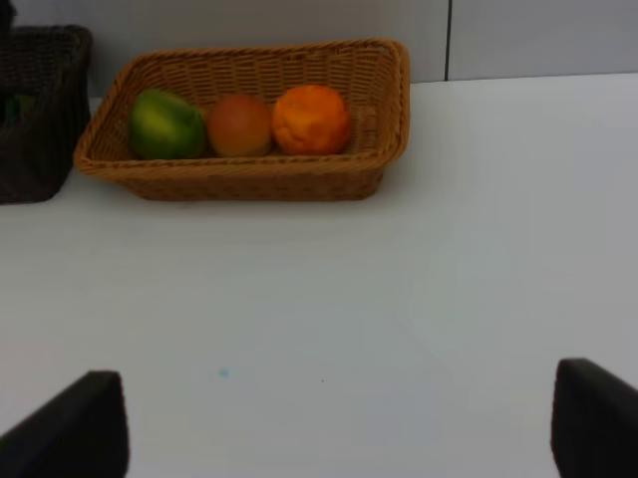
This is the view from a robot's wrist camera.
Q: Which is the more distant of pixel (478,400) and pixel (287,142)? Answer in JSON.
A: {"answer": "pixel (287,142)"}
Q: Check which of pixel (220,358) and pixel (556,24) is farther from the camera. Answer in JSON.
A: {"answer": "pixel (556,24)"}
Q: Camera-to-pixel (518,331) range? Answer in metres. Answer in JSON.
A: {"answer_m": 0.438}
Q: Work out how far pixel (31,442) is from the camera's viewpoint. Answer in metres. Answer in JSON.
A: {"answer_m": 0.089}
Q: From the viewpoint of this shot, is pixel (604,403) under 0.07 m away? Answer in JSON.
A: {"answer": false}
